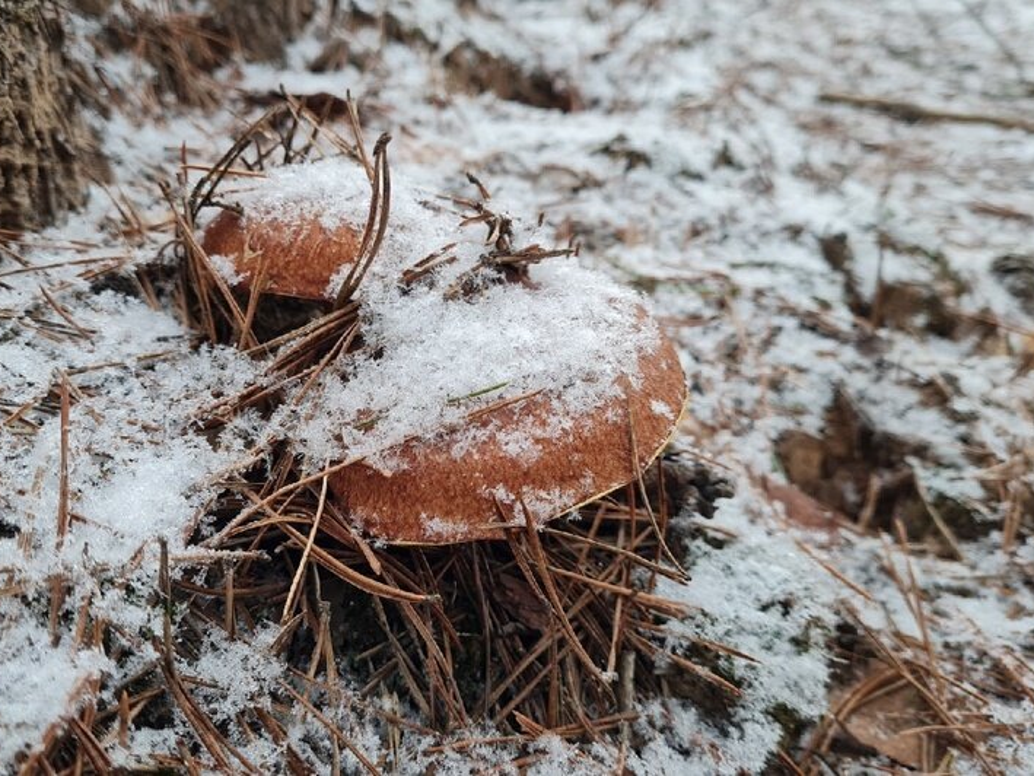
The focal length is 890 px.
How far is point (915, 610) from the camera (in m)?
0.235
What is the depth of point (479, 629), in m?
0.203
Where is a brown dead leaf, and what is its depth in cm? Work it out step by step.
Location: (890, 724)
Edges: (837, 703), (922, 737)
Size in pixels = sqrt((922 - 837)^2 + (737 - 703)^2) = 92 px
True size: about 2.2 cm
Distance = focal length * true size / size in pixels = 890 * 2.2 / 92 = 21.3 cm
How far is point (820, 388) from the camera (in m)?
0.302
